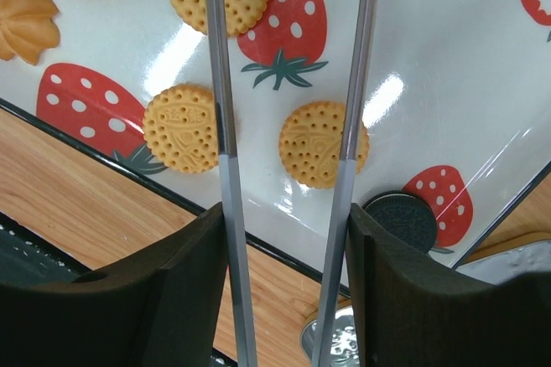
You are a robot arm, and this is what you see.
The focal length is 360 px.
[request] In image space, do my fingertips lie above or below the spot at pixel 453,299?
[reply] Above.
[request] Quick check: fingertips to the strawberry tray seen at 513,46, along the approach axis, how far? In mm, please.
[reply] Roughly 80 mm.
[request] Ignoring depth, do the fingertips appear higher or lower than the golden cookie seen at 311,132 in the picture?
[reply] Lower.
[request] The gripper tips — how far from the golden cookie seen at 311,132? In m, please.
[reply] Roughly 0.056 m.
